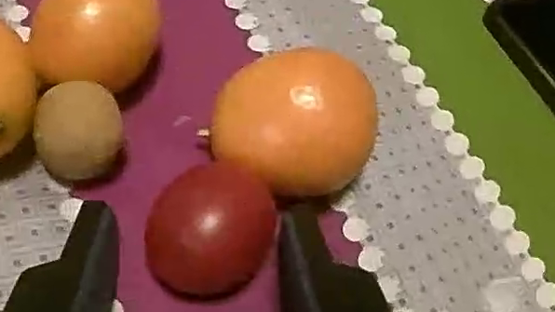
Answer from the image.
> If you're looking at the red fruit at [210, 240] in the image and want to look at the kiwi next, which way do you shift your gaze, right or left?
left
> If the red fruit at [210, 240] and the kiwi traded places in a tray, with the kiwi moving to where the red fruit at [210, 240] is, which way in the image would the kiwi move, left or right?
right
